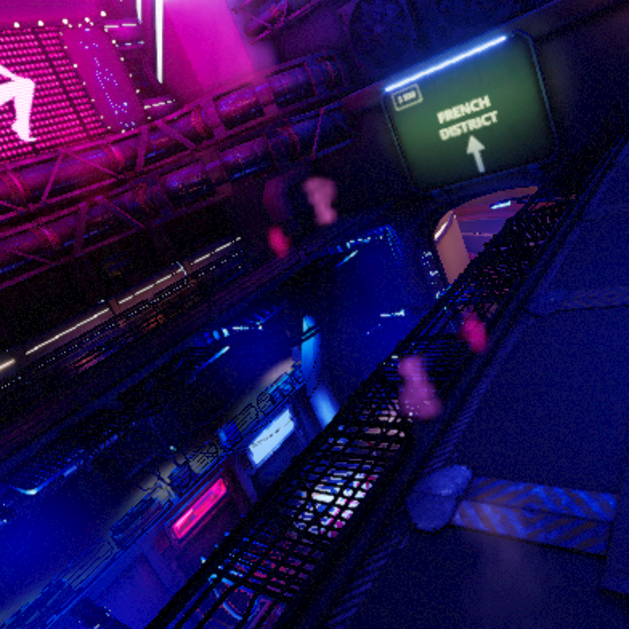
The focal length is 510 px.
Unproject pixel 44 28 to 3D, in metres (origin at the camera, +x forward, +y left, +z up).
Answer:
(26.33, 13.48, 14.51)

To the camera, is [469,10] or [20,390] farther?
[20,390]

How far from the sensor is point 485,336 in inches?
353

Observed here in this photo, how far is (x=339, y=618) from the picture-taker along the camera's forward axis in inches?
214

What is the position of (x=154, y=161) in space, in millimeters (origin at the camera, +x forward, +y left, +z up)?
(29739, 8970, 8847)

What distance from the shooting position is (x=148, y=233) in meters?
31.4

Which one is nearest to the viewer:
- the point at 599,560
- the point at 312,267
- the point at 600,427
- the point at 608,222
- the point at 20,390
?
the point at 599,560

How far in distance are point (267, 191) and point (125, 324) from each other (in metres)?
10.6

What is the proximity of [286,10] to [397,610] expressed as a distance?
29.5 meters

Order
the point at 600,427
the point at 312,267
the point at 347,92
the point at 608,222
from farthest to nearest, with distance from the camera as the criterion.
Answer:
the point at 347,92, the point at 312,267, the point at 608,222, the point at 600,427

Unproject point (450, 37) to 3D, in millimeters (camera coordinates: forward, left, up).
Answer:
(23877, -6703, 13671)

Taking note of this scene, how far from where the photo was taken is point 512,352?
8478mm

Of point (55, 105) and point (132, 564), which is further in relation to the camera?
point (55, 105)

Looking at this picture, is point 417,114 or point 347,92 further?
point 347,92

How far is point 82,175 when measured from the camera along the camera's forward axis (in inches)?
1027

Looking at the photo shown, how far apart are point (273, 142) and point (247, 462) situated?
54.2ft

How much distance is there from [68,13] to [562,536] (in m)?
32.3

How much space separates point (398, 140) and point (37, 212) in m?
18.7

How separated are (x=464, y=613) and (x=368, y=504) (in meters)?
1.78

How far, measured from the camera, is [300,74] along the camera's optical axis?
25570mm

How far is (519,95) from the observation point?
2081 cm

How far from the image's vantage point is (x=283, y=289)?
20.0 m

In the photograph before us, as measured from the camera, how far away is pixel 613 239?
10.8 m
